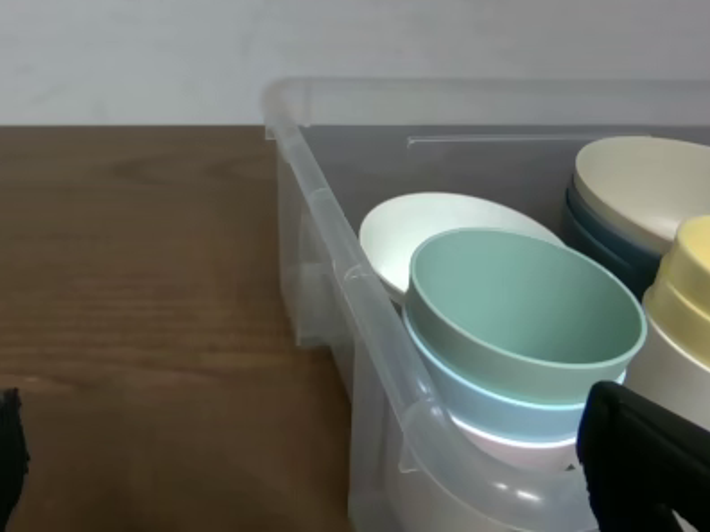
Q: left or right to line up w/ the teal cup at 524,316?
A: That's right.
Q: What distance separates the teal cup at 524,316 from the camera? I need it in millimeters.
A: Close to 229 millimeters.
